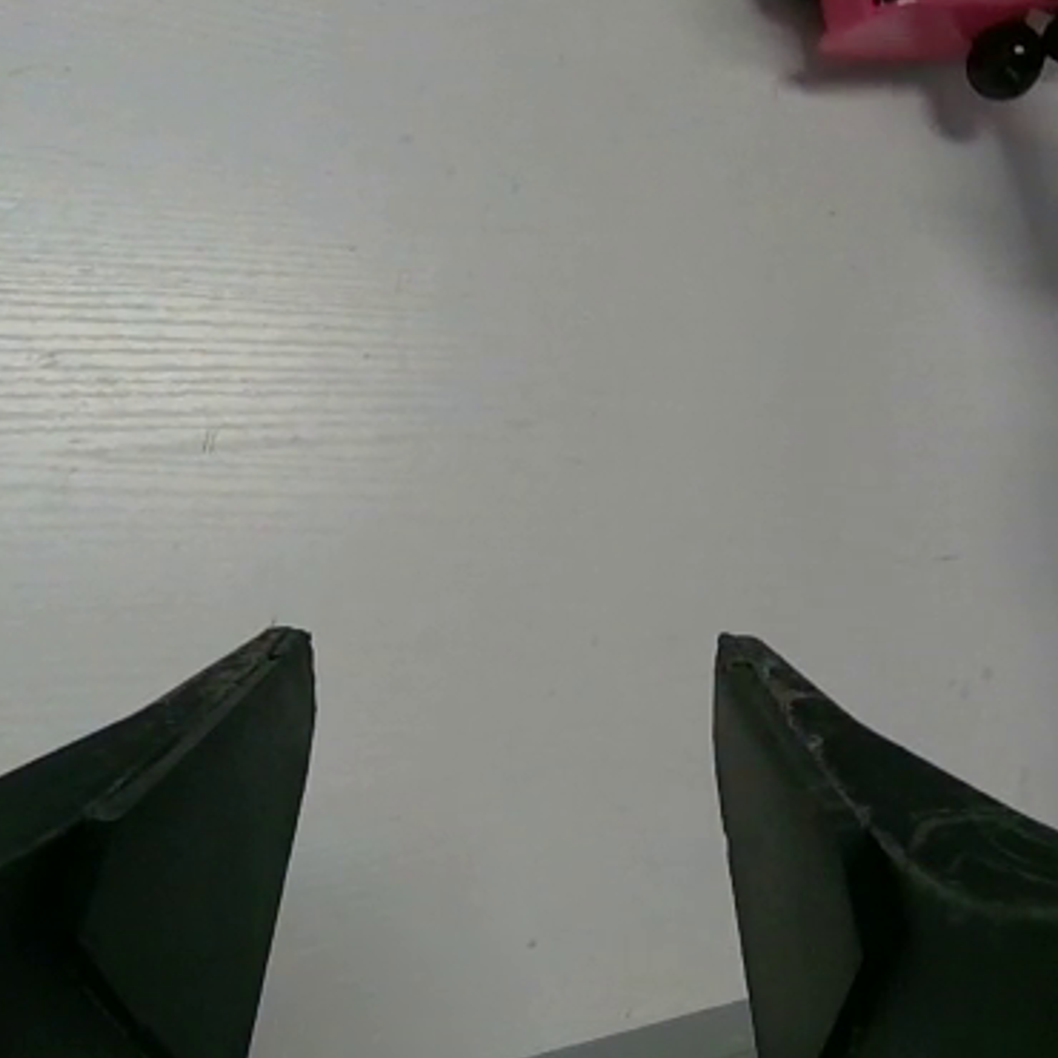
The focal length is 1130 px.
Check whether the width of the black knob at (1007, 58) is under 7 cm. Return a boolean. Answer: true
